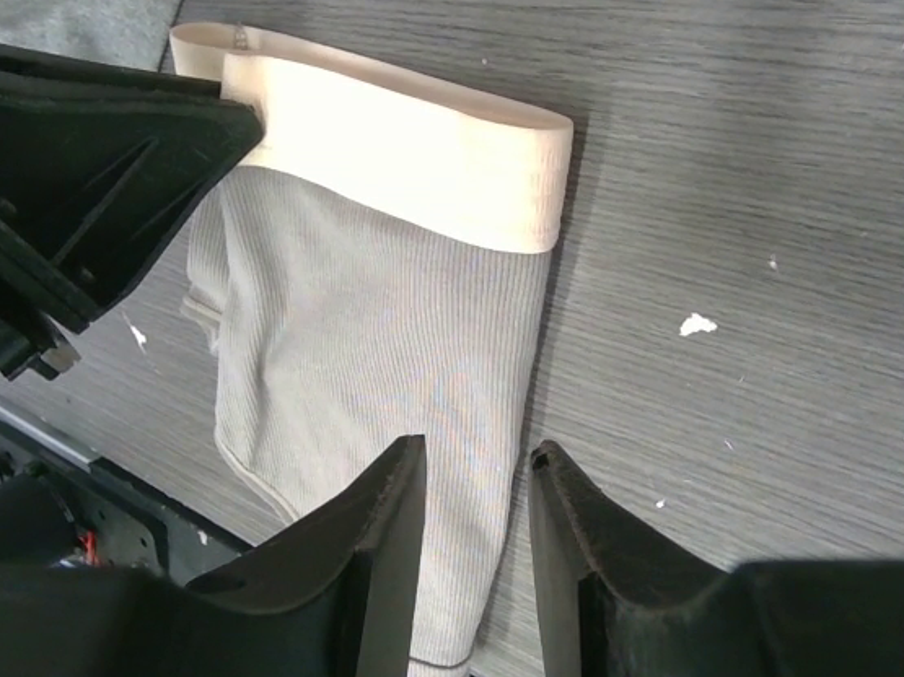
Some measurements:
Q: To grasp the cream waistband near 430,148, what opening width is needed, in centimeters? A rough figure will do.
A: Around 4 cm.
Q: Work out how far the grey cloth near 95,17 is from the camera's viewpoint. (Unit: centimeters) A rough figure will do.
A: Around 27 cm.
